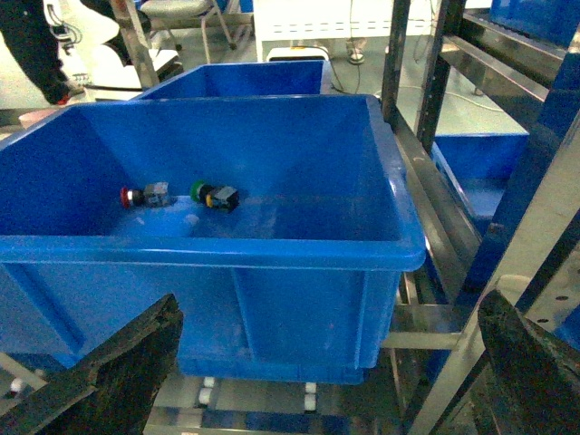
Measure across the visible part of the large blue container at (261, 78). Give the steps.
Real span ≈ 35.4 cm
Endpoints: (164, 82), (330, 76)
Apparent span = √((330 - 164)² + (82 - 76)²) = 166 px
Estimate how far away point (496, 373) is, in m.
0.091
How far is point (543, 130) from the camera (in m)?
0.253
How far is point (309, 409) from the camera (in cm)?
75.6
